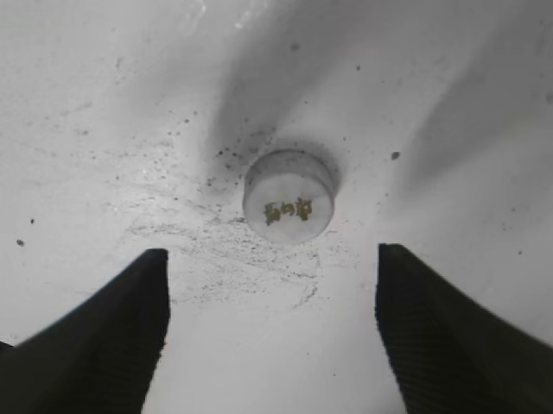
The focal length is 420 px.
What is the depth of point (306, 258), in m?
0.15
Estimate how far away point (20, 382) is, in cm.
6.2
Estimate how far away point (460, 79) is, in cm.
11.6
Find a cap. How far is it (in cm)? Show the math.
Location: (289, 196)
Edge pixels: (286, 243), (290, 149)
Size in the image = sqrt((290 - 286)^2 + (243 - 149)^2) = 94 px
Actual size: about 3.1 cm
Distance from the camera = focal length * actual size / size in the image = 420 * 3.1 / 94 = 13.9 cm
